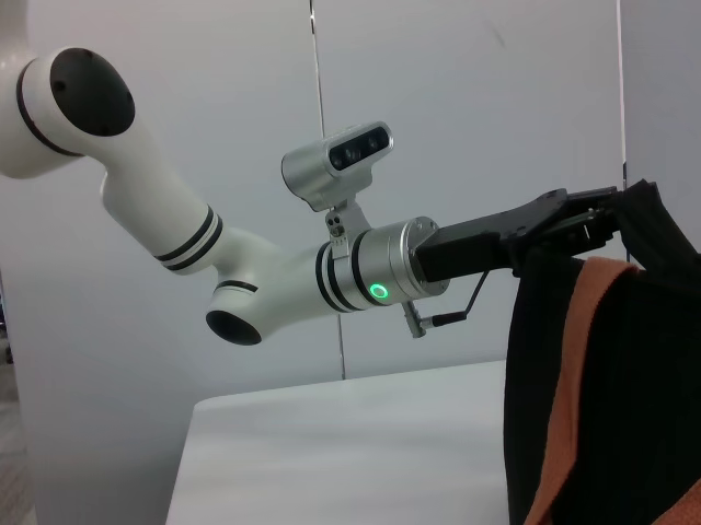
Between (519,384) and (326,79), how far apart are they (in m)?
0.571

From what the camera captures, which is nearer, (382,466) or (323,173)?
(323,173)

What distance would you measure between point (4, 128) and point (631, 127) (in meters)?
0.746

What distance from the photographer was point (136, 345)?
0.825 meters

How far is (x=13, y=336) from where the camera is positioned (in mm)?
801

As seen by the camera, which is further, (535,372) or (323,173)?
(323,173)

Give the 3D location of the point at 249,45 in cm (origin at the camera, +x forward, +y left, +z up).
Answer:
(80.3, 13.1, 26.4)

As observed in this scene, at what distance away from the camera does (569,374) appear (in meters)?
0.309

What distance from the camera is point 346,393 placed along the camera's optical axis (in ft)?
2.620

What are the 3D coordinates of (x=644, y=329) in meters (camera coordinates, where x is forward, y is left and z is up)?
(0.284, -0.121, -0.028)

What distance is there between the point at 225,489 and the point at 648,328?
0.401m

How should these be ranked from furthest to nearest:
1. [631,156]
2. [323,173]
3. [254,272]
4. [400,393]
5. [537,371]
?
1. [631,156]
2. [400,393]
3. [254,272]
4. [323,173]
5. [537,371]

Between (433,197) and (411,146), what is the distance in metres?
0.072

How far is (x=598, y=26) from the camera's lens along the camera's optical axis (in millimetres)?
873

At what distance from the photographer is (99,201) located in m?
0.798

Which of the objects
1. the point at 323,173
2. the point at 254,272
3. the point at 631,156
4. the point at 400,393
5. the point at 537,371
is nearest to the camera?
the point at 537,371

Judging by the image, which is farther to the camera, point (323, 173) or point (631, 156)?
point (631, 156)

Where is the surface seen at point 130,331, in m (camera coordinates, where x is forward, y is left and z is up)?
(0.823, 0.280, -0.084)

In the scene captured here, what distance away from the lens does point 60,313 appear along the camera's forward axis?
2.646 feet

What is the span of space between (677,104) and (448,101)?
0.917ft

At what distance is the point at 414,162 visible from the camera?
33.66 inches

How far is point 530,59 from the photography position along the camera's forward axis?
34.01 inches

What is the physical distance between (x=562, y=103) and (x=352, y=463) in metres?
0.553
